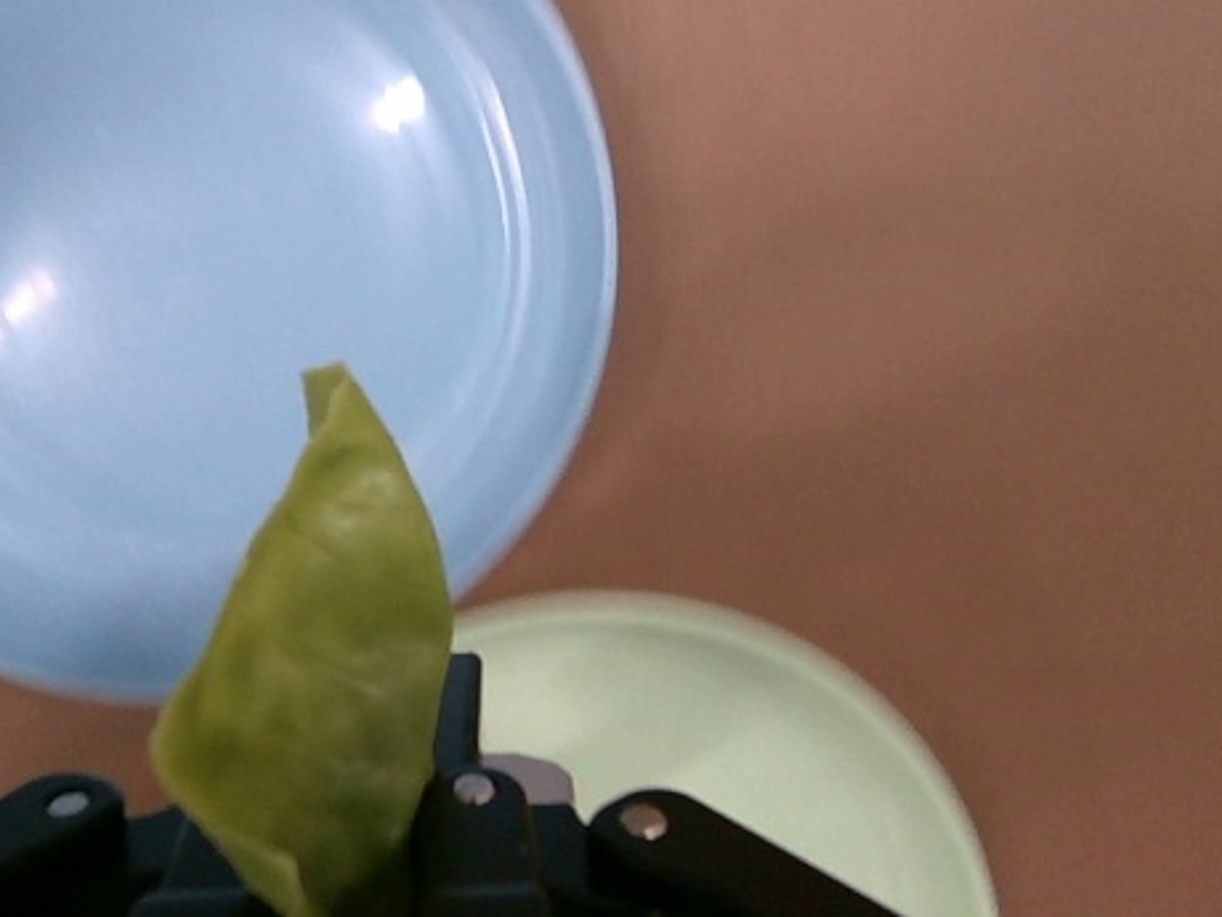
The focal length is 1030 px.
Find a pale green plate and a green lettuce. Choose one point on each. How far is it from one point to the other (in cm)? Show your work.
Pale green plate: pixel (633, 689), depth ≈ 25.0 cm
Green lettuce: pixel (293, 742), depth ≈ 10.2 cm
Offset across the image ≈ 7.2 cm
Depth offset = 25.0 - 10.2 = 14.8 cm
Distance = sqrt(offset across the image^2 + depth offset^2) = sqrt(7.2^2 + 14.8^2) = 16.5 cm
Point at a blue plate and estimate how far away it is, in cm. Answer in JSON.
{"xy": [134, 99], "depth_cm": 24.1}
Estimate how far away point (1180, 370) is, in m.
0.266
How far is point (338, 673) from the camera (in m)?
0.105
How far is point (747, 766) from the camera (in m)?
0.254
